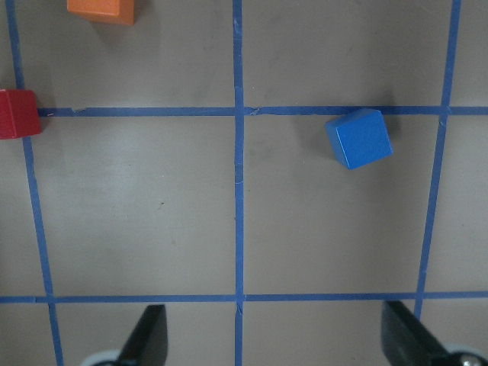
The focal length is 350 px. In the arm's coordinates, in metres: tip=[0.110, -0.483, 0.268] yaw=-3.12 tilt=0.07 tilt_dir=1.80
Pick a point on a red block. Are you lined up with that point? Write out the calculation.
Red block: at (19, 118)
Going straight down, the gripper lands at: (252, 191)
Error right in the picture ~ -0.244 m
Error up in the picture ~ 0.092 m
Picture right, in the arm's axes = (cos(yaw), sin(yaw)) = (cos(-3.12), sin(-3.12)) = (-1.000, -0.022)
Picture up, in the arm's axes = (-sin(yaw), cos(yaw)) = (0.022, -1.000)
Move = error right * picture right + error up * picture up = -0.244 * (-1.000, -0.022) + 0.092 * (0.022, -1.000) = (0.246, -0.087) m
Goal = tip + move = (0.110, -0.483) + (0.246, -0.087) = (0.356, -0.570) m
Distance to move = sqrt(0.246**2 + (-0.087)**2) = 0.261 m
Lined up (within 0.02 m)? 0.261 >= 0.02, so no
